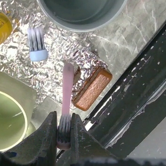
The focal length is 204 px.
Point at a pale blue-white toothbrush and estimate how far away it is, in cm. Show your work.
Pixel: (37, 45)
Opposite edges: (35, 26), (39, 60)
Apparent size = √((39 - 35)² + (60 - 26)²) = 34 px
Real size ≈ 1.8 cm
Distance = focal length · real size / apparent size = 204 · 1.8 / 34 = 10.8 cm
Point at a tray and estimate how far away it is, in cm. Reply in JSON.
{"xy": [52, 71], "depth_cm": 24.3}
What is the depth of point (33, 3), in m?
0.263
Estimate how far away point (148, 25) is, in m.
0.295
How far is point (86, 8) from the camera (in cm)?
26.2
